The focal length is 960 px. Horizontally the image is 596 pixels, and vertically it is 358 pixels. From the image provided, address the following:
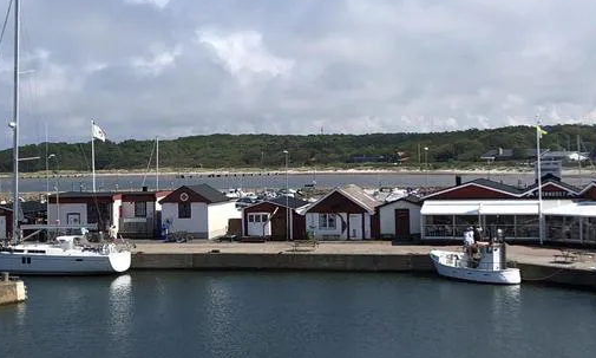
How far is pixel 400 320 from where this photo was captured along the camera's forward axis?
1442 inches

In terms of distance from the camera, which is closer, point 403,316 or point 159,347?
point 159,347

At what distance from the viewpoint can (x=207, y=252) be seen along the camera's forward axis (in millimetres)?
52731

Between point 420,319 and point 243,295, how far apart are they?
946 centimetres

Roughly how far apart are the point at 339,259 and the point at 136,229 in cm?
1722

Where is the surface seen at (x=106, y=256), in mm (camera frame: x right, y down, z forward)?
(-9923, 4063, 49156)

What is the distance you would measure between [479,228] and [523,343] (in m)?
22.6

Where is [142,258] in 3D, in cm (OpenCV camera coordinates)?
(-850, 433, 5181)

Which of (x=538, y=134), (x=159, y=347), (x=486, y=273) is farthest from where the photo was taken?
(x=538, y=134)

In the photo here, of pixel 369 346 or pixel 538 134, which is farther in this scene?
pixel 538 134

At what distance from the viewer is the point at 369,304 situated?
133 ft

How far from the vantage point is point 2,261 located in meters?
49.9

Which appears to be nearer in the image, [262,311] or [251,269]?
[262,311]

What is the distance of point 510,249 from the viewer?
52.4m

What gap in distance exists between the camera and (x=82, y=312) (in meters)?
38.9

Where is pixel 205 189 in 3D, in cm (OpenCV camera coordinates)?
(-604, 71, 6250)

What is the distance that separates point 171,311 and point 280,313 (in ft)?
14.8

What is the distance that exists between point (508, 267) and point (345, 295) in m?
8.33

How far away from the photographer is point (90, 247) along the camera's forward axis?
51.3 metres

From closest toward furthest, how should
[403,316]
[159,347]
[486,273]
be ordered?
[159,347] → [403,316] → [486,273]

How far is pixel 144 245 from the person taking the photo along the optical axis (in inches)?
2245

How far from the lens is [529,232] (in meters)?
55.4

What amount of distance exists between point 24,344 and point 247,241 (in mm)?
27389
